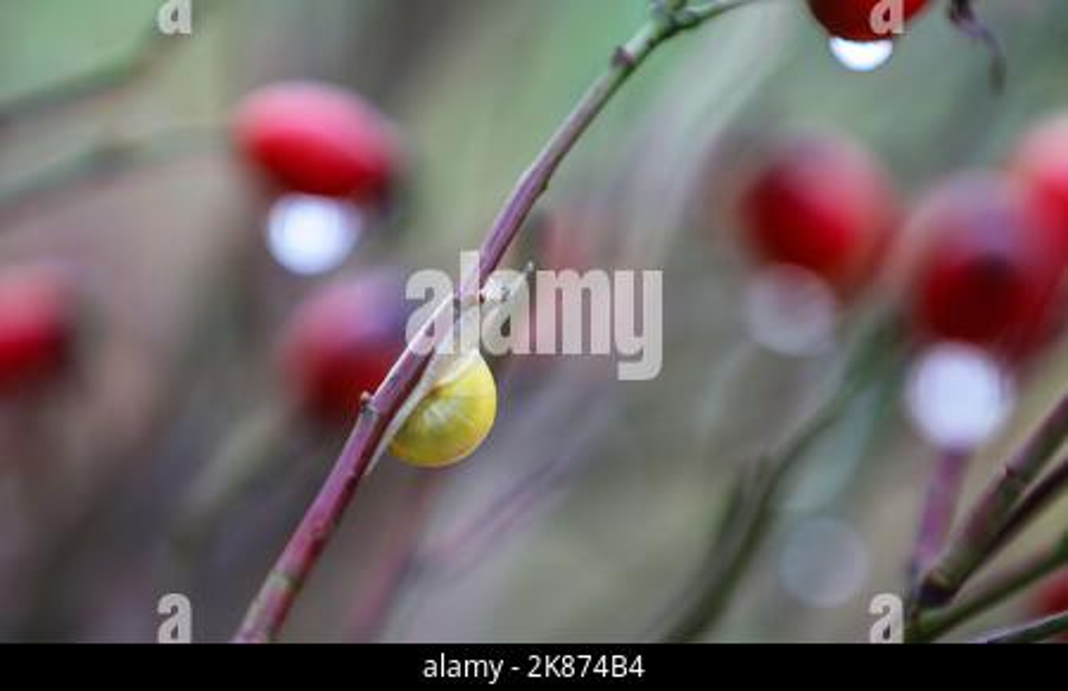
Query: Which sits in front relative to the camera, the point at (933, 269) or the yellow snail shell near (449, 416)?
Result: the yellow snail shell near (449, 416)
Query: If I'm looking through this camera, how far away is the point at (860, 229)?
Result: around 368 millimeters
Query: Under 280 millimeters from the camera, the point at (554, 309)?
Result: no
Query: depth of the point at (824, 222)
Result: around 364 millimeters
